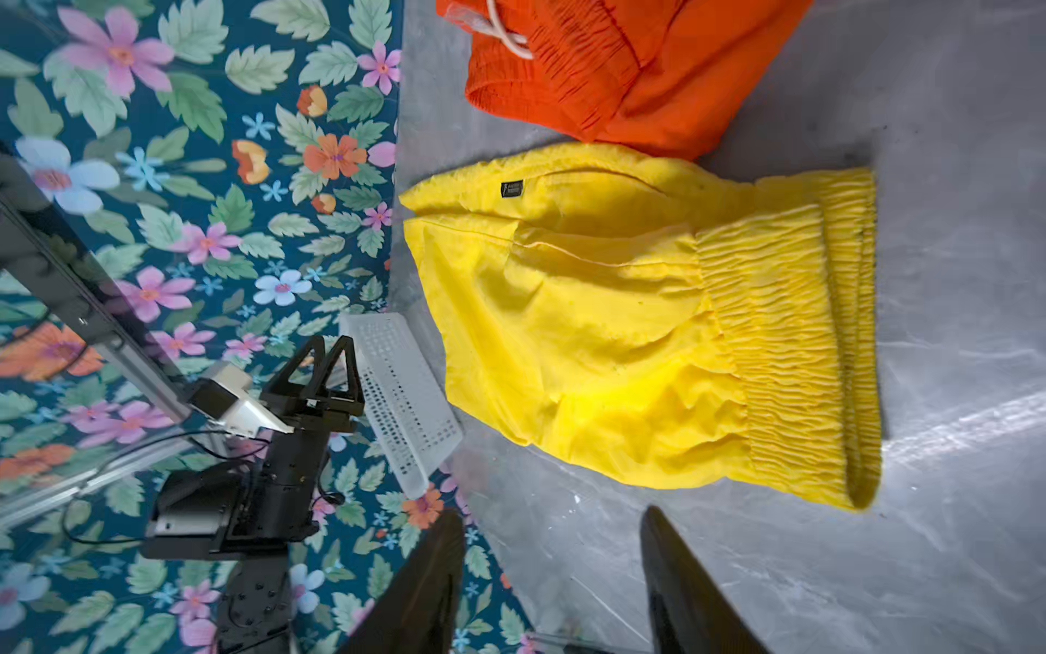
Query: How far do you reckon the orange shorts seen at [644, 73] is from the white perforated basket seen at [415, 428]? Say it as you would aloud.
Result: Twenty-four inches.
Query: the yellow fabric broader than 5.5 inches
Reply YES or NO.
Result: YES.
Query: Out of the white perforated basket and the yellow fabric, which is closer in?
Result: The yellow fabric.
